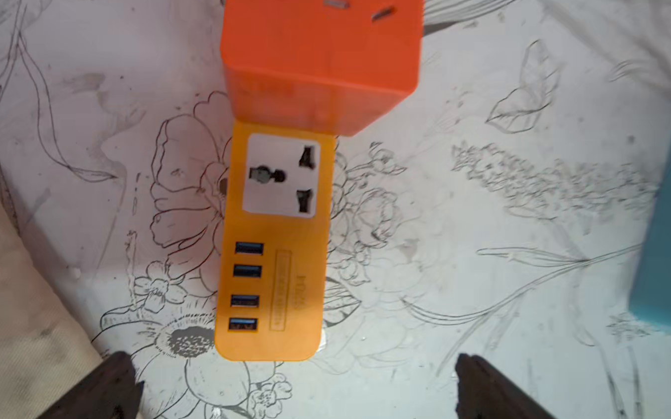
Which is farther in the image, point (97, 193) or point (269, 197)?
point (97, 193)

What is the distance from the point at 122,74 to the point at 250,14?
108 mm

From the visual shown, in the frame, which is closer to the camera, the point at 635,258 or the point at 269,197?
the point at 269,197

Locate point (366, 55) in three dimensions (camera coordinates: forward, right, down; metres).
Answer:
(0.095, 0.008, -0.042)

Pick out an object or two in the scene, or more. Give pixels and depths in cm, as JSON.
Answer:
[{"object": "yellow-orange socket strip", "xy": [276, 242], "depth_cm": 13.4}, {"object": "orange cube plug", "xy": [322, 10], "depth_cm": 9.1}]

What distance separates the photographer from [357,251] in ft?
0.633

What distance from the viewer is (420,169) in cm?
20.3

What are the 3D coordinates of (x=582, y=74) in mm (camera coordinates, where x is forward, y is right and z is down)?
(236, 163, -85)

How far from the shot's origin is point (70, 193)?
0.489ft

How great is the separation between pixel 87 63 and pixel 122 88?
0.064 feet

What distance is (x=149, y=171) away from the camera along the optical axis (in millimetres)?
159

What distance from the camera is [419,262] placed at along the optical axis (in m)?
0.204

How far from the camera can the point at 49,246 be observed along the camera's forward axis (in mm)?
148

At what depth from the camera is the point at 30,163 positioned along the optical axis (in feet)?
0.470

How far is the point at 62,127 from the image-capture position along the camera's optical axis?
0.146 m

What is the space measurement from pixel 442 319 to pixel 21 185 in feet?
0.759

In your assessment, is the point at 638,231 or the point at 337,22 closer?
the point at 337,22

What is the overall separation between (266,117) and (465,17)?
0.159 meters
